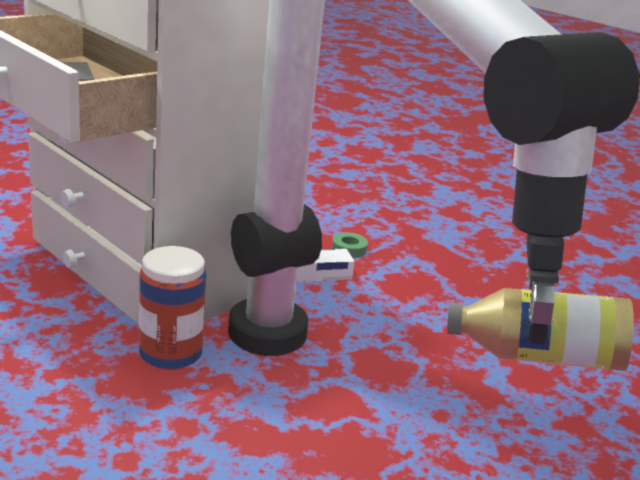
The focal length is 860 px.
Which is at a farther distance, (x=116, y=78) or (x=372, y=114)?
(x=372, y=114)

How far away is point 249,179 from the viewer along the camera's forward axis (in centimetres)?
123.3

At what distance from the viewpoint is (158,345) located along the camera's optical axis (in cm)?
114.2

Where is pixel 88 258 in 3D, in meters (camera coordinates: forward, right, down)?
(1.299, -0.350, 0.028)

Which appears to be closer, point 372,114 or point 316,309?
point 316,309

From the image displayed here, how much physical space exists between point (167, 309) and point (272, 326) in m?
0.170

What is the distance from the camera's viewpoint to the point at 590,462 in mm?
1083

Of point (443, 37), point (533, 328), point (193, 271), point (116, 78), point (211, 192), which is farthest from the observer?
point (443, 37)

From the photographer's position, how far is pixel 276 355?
3.992 ft

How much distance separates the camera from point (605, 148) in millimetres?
2206

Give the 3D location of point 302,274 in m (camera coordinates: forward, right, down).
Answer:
(1.412, -0.029, 0.057)

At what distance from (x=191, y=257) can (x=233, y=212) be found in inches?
4.83

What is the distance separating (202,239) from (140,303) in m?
0.134

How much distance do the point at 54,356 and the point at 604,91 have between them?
801 mm

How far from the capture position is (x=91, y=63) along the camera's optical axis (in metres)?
1.320

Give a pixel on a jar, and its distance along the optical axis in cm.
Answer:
(171, 307), 111.4 cm

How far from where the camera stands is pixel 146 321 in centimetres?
113.6

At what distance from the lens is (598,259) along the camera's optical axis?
1.614 meters
